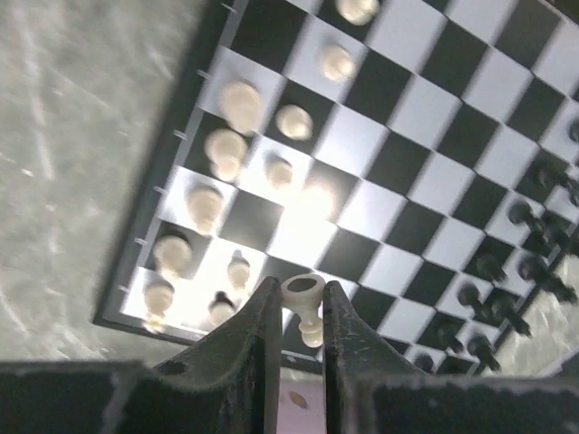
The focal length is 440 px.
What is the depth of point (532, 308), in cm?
35.2
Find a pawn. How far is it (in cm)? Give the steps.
Pixel: (478, 347)
Edges: (471, 340), (498, 362)
Size in pixels = √((498 - 471)² + (362 - 340)²) = 35 px
True size ≈ 2.5 cm
Depth = focal length × true size / size in pixels = 440 × 2.5 / 35 = 31.4 cm
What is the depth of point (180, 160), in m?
0.22
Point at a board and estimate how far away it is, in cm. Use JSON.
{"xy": [496, 64], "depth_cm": 24.1}
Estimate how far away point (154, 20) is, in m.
0.21
